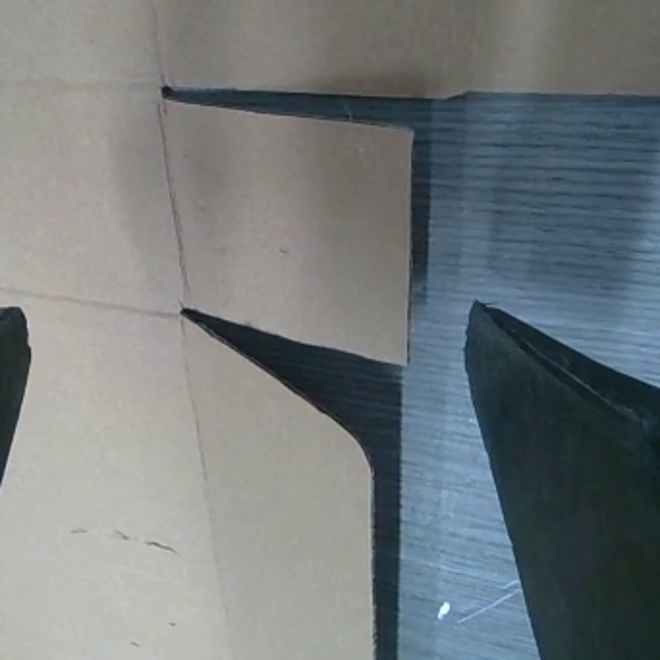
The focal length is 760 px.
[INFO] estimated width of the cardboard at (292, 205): 2.2 in
